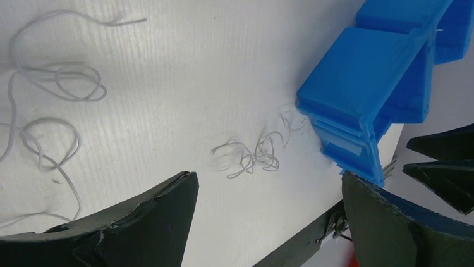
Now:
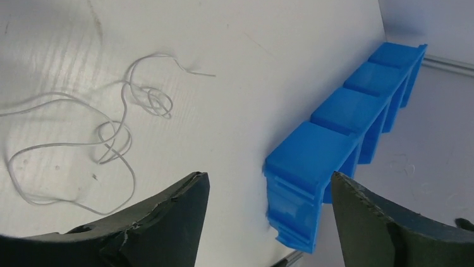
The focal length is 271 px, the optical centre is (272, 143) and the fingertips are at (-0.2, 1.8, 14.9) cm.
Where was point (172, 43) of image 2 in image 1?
out of view
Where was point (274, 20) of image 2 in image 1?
out of view
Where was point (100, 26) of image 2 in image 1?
out of view
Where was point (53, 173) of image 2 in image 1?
[2, 192]
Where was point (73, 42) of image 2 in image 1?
out of view
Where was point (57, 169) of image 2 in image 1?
[3, 188]
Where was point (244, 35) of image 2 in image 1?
out of view
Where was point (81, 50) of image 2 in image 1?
out of view
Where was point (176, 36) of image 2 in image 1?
out of view
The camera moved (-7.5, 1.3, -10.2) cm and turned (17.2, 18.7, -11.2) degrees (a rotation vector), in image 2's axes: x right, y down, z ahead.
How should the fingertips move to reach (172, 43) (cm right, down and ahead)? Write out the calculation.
Match in image 1: out of view, so can't triangulate
Depth by eye ≈ 24.1 cm
Right of the camera ≈ -9.0 cm
Down from the camera ≈ -9.0 cm
From the fingertips = (right, down, depth) - fingertips = (-9.0, -9.0, 24.1) - (-0.2, 1.8, 14.9) = (-8.8, -10.8, 9.2) cm
Would closing now pinch that exact spot? no
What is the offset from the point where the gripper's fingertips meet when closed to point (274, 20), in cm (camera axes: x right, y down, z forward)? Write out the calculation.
Match in image 1: out of view, so can't triangulate
Depth by eye ≈ 34.6 cm
Right of the camera ≈ 0.2 cm
Down from the camera ≈ -15.9 cm
From the fingertips = (right, down, depth) - fingertips = (0.2, -15.9, 34.6) - (-0.2, 1.8, 14.9) = (0.4, -17.7, 19.7) cm
Would closing now pinch that exact spot? no
